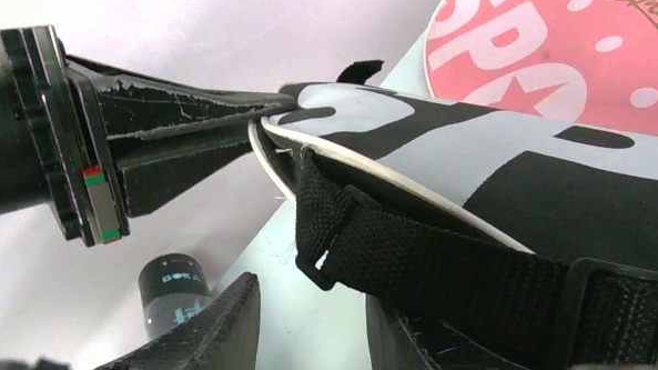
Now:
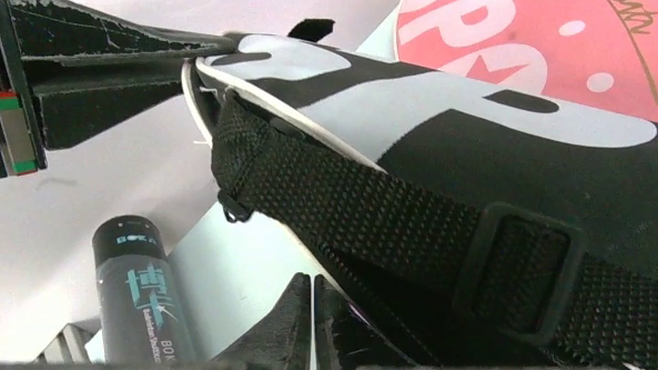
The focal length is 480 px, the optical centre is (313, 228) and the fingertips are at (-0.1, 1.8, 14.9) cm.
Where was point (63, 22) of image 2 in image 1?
[142, 101]
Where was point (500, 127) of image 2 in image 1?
[581, 166]
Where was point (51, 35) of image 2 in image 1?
[132, 113]
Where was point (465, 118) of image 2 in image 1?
[543, 159]
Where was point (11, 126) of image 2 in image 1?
[99, 199]
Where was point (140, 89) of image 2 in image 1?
[211, 153]
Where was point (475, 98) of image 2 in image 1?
[546, 137]
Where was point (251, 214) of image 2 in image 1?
[333, 284]
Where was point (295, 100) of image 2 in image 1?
[371, 151]
